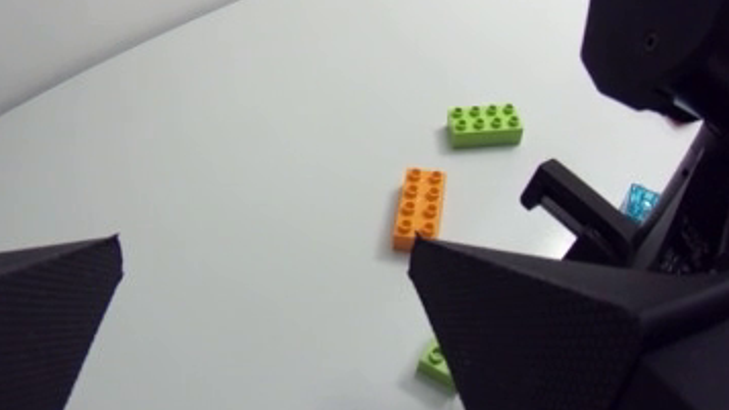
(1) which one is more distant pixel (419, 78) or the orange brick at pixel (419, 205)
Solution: My answer is pixel (419, 78).
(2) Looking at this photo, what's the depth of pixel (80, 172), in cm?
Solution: 39.5 cm, roughly.
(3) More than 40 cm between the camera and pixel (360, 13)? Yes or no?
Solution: yes
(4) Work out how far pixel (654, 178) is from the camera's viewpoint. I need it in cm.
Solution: That's 36.0 cm.
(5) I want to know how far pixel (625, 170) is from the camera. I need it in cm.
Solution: The camera is 36.8 cm from pixel (625, 170).
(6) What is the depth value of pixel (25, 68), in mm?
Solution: About 463 mm.
